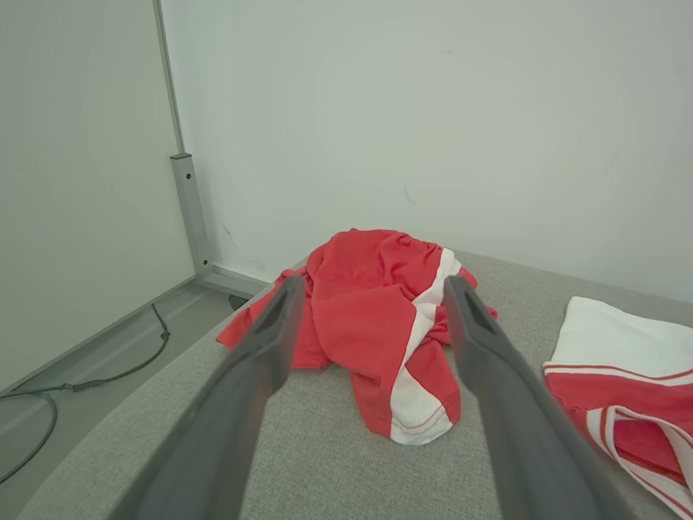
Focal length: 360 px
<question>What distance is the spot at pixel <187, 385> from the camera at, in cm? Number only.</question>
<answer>28.1</answer>
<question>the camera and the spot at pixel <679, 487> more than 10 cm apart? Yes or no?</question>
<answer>yes</answer>
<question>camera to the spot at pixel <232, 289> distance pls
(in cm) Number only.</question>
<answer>83.9</answer>
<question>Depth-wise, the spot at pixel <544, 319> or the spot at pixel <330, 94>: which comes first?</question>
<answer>spot at pixel <544, 319></answer>
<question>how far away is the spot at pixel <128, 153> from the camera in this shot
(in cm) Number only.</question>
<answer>64.9</answer>
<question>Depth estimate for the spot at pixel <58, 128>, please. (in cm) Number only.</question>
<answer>54.2</answer>
